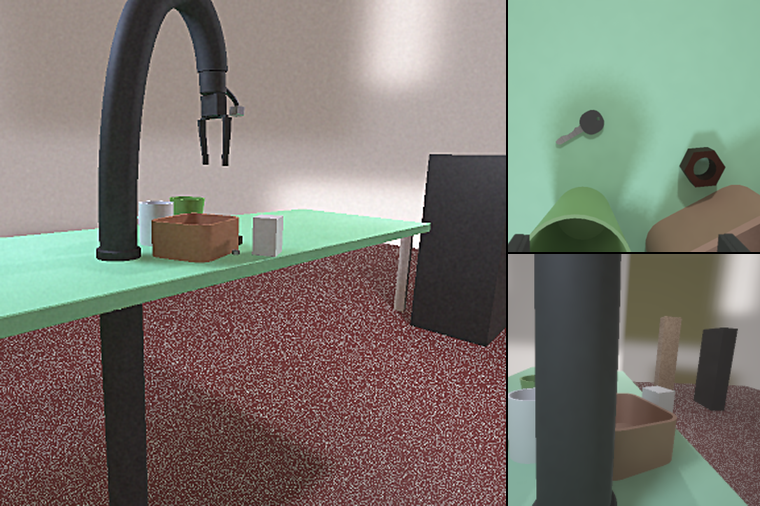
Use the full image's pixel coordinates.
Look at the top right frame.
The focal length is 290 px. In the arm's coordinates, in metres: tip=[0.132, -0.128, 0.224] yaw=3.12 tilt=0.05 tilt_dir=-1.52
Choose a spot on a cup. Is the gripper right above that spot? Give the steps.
Cup: at (579, 229)
Where the gripper would land: (609, 157)
Gap right in the picture ≈ -0.034 m
Gap up in the picture ≈ -0.083 m
Picture right, in the arm's axes = (cos(yaw), sin(yaw)) = (cos(3.12), sin(3.12)) = (-1.000, 0.022)
Picture up, in the arm's axes = (-sin(yaw), cos(yaw)) = (-0.022, -1.000)
Move = gap right × picture right + gap up × picture up = -0.034 × (-1.000, 0.022) + (-0.083) × (-0.022, -1.000) = (0.036, 0.082) m
New position = tip + move = (0.132, -0.128) + (0.036, 0.082) = (0.168, -0.046) m
Distance to move = √(0.036² + 0.082²) = 0.090 m
Lined up (within 0.02 m)? 0.090 ≥ 0.02, so no
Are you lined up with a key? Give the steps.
Key: at (585, 126)
Where the gripper would land: (609, 157)
Gap right in the picture ≈ -0.027 m
Gap up in the picture ≈ 0.035 m
Picture right, in the arm's axes = (cos(yaw), sin(yaw)) = (cos(3.12), sin(3.12)) = (-1.000, 0.022)
Picture up, in the arm's axes = (-sin(yaw), cos(yaw)) = (-0.022, -1.000)
Move = gap right × picture right + gap up × picture up = -0.027 × (-1.000, 0.022) + 0.035 × (-0.022, -1.000) = (0.026, -0.036) m
New position = tip + move = (0.132, -0.128) + (0.026, -0.036) = (0.158, -0.164) m
Distance to move = √(0.026² + (-0.036)²) = 0.044 m
Lined up (within 0.02 m)? 0.044 ≥ 0.02, so no
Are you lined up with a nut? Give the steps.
Nut: at (711, 171)
Where the gripper would land: (609, 157)
Gap right in the picture ≈ 0.111 m
Gap up in the picture ≈ -0.014 m
Picture right, in the arm's axes = (cos(yaw), sin(yaw)) = (cos(3.12), sin(3.12)) = (-1.000, 0.022)
Picture up, in the arm's axes = (-sin(yaw), cos(yaw)) = (-0.022, -1.000)
Move = gap right × picture right + gap up × picture up = 0.111 × (-1.000, 0.022) + (-0.014) × (-0.022, -1.000) = (-0.111, 0.016) m
New position = tip + move = (0.132, -0.128) + (-0.111, 0.016) = (0.021, -0.112) m
Distance to move = √((-0.111)² + 0.016²) = 0.112 m
Lined up (within 0.02 m)? 0.112 ≥ 0.02, so no
